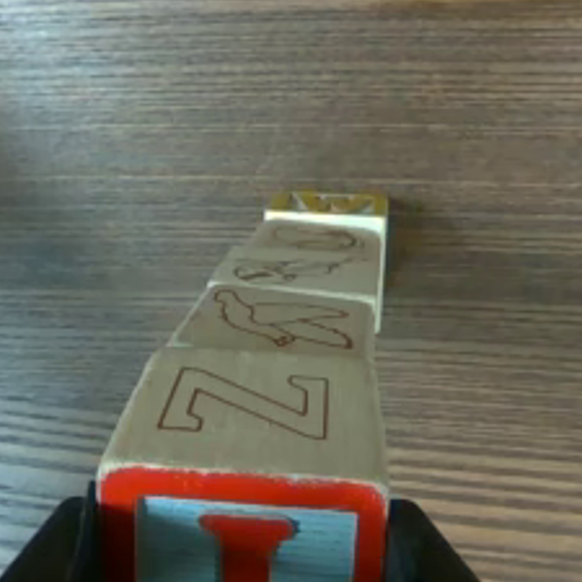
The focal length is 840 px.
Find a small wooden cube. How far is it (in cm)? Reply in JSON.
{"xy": [241, 482], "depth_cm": 8.6}
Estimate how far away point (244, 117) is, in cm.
23.3
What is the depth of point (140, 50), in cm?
23.4
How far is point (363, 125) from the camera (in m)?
0.227
